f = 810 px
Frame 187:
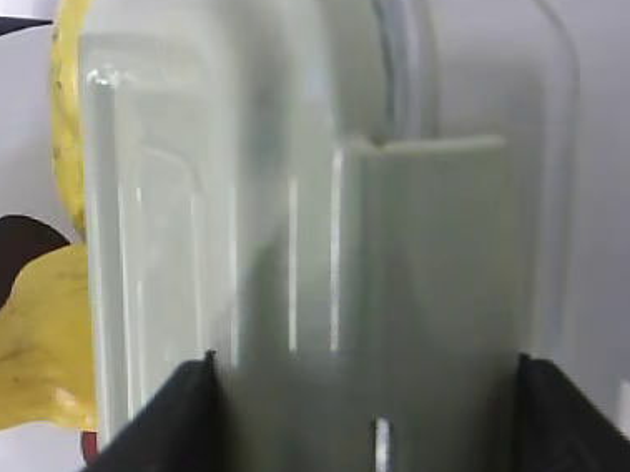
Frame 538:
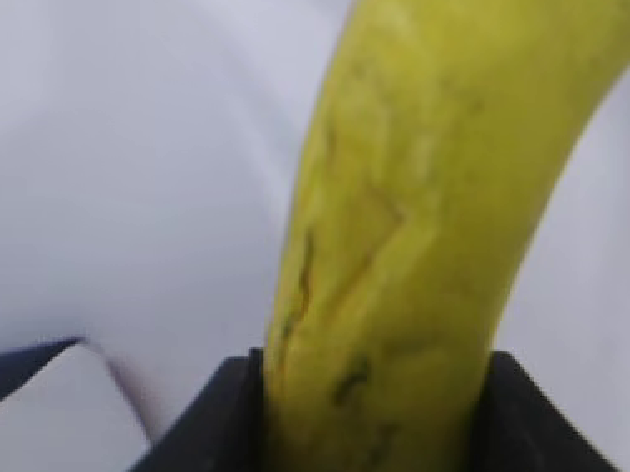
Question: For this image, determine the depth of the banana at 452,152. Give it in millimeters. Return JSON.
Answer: {"answer_mm": 88}

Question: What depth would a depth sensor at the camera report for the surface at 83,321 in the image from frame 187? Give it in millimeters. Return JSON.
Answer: {"answer_mm": 275}

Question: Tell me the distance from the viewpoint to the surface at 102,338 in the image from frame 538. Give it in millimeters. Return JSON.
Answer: {"answer_mm": 290}

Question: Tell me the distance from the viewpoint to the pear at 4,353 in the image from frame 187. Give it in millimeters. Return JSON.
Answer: {"answer_mm": 273}

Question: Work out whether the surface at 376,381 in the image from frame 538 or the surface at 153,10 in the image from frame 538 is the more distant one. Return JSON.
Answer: {"answer": "surface at 153,10 in the image from frame 538"}

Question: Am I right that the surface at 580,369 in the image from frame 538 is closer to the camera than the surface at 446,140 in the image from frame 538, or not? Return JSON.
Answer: {"answer": false}

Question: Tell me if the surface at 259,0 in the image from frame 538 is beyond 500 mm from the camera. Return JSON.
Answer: {"answer": false}

